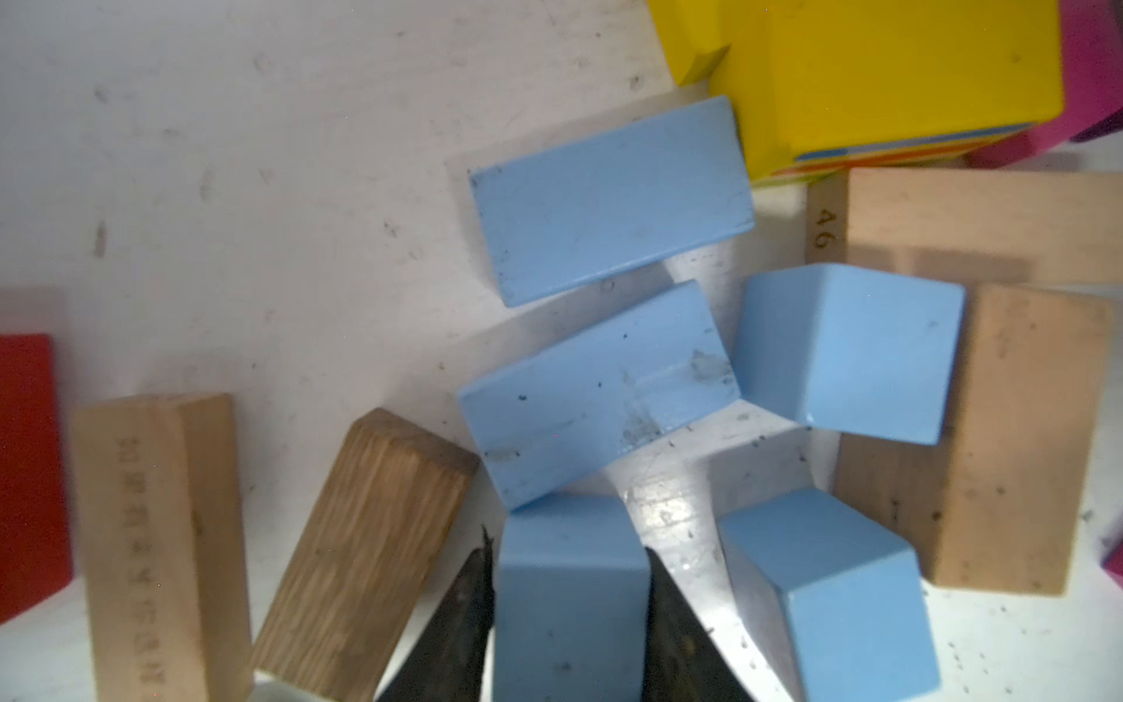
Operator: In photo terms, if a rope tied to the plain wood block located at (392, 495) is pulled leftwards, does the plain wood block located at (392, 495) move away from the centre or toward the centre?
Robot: away from the centre
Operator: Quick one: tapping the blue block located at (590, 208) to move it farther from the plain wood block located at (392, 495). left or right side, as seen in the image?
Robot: left
